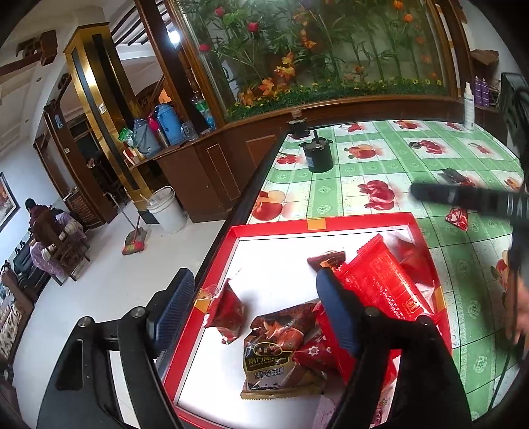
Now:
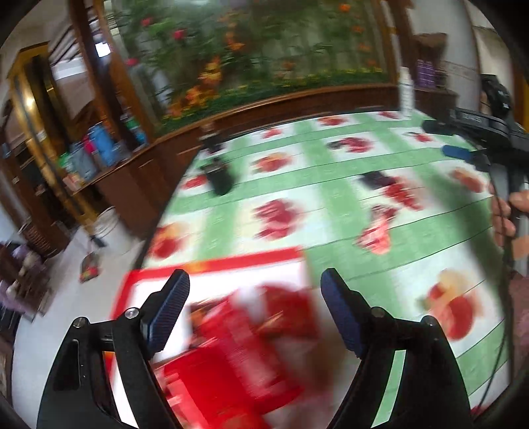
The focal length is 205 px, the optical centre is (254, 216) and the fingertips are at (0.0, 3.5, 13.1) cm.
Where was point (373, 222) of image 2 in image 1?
[455, 207]
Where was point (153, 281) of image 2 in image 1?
[263, 236]
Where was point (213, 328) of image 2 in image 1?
[353, 269]
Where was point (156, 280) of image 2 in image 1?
[267, 235]
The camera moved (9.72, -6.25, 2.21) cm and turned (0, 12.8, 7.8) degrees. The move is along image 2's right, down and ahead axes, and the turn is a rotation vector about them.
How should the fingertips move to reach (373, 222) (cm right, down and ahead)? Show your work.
In image 1: (455, 207)
Lens distortion: too large to triangulate
Depth by eye ≈ 24.8 cm
Right of the camera ≈ 16.4 cm
Down from the camera ≈ 0.9 cm
From the fingertips = (right, down, depth) - fingertips = (16.4, 0.9, 24.8) - (0.0, 3.5, 13.1) = (16.4, -2.6, 11.7) cm
Between the fingers? no
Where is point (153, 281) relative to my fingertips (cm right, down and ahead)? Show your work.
In image 1: (263, 236)
Lens distortion: too large to triangulate
Depth by eye ≈ 27.2 cm
Right of the camera ≈ -15.3 cm
Down from the camera ≈ 9.9 cm
From the fingertips = (right, down, depth) - fingertips = (-15.3, 9.9, 27.2) - (0.0, 3.5, 13.1) = (-15.3, 6.4, 14.1) cm
Between the fingers? no
